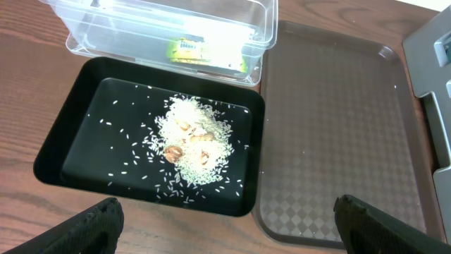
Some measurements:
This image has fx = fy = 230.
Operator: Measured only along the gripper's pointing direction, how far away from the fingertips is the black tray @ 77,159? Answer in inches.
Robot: about 7.5 inches
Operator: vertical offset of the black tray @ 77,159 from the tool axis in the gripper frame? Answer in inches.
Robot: down: 4.2 inches
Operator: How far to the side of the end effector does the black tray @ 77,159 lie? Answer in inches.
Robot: left: 8.1 inches
